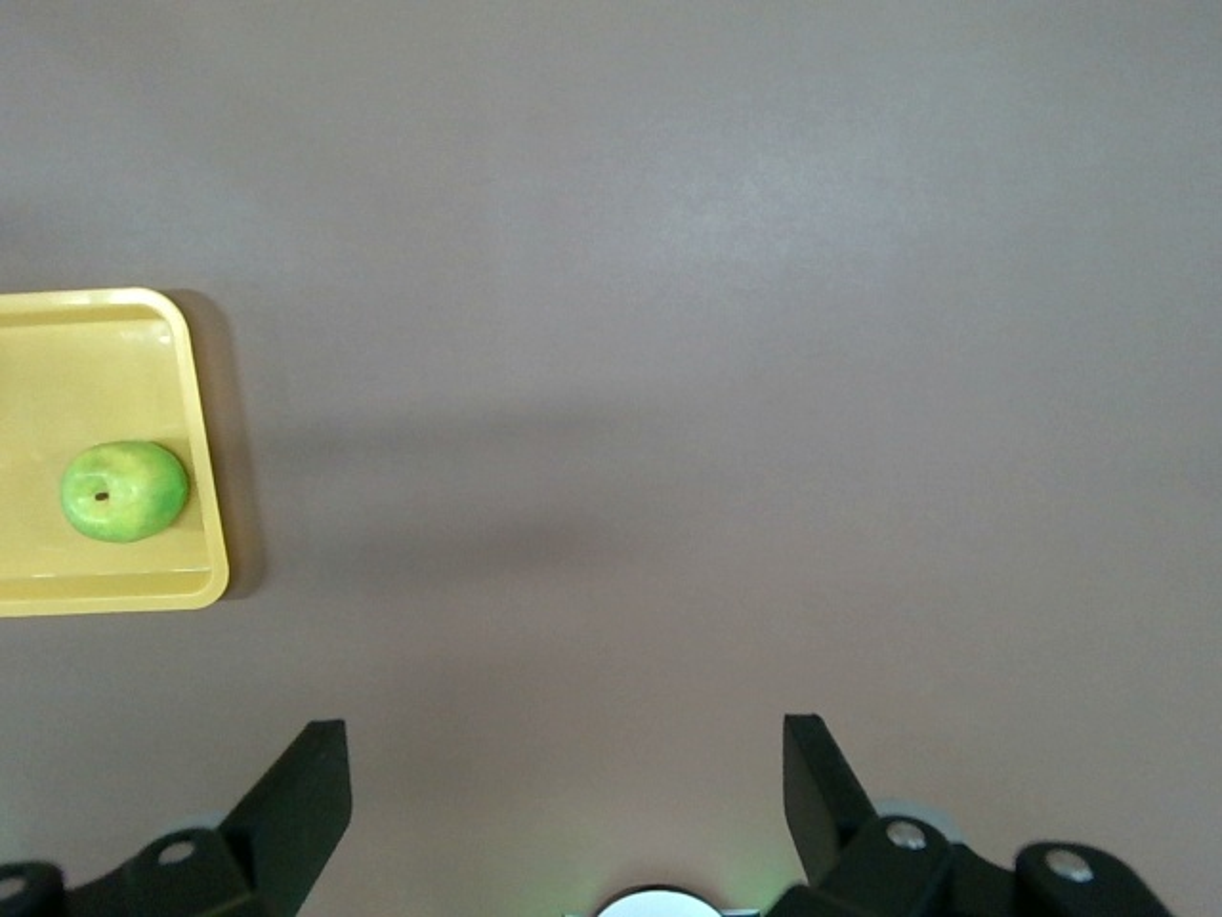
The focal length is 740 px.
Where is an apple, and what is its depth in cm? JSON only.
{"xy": [121, 488], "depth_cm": 55.6}
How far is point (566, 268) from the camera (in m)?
0.575
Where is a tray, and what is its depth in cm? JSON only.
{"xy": [96, 362], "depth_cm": 59.9}
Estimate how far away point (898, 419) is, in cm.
59.0
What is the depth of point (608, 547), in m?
0.623
